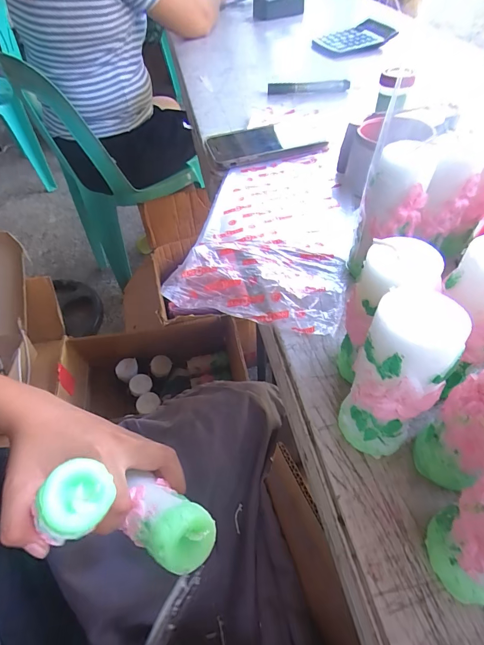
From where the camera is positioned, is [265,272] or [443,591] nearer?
[443,591]

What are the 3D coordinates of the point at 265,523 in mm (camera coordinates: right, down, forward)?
(25, 218, 375)

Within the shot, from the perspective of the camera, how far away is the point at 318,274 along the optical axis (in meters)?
0.318

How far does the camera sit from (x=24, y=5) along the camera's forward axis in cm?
70.8

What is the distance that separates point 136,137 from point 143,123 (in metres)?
0.071

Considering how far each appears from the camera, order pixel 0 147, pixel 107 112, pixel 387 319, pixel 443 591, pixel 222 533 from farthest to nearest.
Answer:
1. pixel 0 147
2. pixel 107 112
3. pixel 222 533
4. pixel 443 591
5. pixel 387 319

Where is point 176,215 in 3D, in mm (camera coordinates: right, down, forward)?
(-189, -307, 986)

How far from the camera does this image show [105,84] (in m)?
0.865

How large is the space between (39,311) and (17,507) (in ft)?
2.287

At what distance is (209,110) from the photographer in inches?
23.83

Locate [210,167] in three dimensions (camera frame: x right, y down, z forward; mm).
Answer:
(-42, -204, 455)

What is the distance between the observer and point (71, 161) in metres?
0.953

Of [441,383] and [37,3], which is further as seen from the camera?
[37,3]

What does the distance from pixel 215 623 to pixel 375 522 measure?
30.0 cm

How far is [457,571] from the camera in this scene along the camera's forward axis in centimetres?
16.5

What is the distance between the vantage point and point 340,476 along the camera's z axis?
0.216 meters

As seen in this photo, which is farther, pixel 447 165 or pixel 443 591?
pixel 447 165

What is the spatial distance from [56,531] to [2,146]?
8.146 ft

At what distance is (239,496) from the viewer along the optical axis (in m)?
0.398

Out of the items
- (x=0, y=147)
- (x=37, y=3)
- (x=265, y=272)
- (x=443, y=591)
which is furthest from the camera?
(x=0, y=147)

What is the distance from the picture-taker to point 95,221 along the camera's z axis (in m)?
1.153

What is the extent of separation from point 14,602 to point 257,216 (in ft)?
1.351

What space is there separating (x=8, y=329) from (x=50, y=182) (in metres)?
1.207
